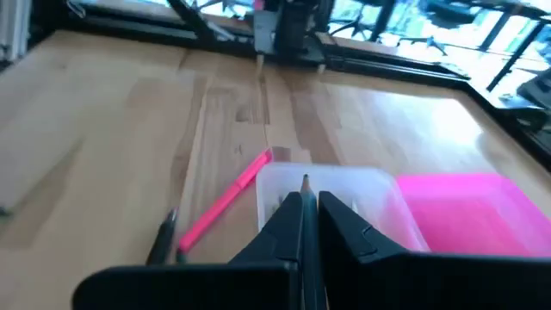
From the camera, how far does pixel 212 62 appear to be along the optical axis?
0.435 meters

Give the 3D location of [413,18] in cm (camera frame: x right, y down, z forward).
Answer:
(141.9, -147.3, 297.5)

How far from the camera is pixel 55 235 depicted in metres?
0.204

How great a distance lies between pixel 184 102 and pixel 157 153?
3.66 inches

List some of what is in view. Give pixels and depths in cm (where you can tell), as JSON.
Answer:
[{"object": "open box", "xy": [323, 185]}, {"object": "thin dark pencil", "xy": [305, 196], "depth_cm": 10.2}]

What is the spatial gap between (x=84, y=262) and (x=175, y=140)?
5.47 inches

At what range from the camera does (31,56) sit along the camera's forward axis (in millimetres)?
355

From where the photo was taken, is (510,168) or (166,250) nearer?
(166,250)

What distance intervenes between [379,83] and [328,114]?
166 millimetres

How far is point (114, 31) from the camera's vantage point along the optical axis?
42.8 cm

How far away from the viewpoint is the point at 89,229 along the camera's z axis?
21.2 centimetres

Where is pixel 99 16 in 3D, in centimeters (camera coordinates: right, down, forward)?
(-28.9, -22.3, 44.3)

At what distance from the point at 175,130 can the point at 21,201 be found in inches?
5.55

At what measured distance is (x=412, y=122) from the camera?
0.423 metres

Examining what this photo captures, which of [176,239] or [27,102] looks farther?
[27,102]

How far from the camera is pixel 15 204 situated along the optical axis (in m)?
0.214

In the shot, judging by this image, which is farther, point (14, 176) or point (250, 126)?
point (250, 126)

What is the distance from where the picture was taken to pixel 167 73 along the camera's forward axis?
387 millimetres
